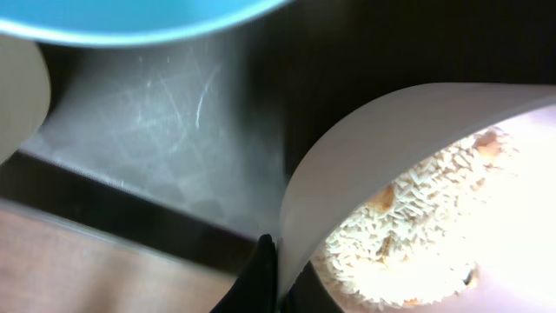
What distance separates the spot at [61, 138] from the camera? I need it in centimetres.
10.1 cm

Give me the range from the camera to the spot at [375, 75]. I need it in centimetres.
9.6 cm

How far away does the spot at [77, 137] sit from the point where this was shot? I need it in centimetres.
10.2 cm

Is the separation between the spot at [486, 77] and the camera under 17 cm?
Yes

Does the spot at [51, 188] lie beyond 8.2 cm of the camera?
Yes

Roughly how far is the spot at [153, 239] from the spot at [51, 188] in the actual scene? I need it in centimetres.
4.5 cm

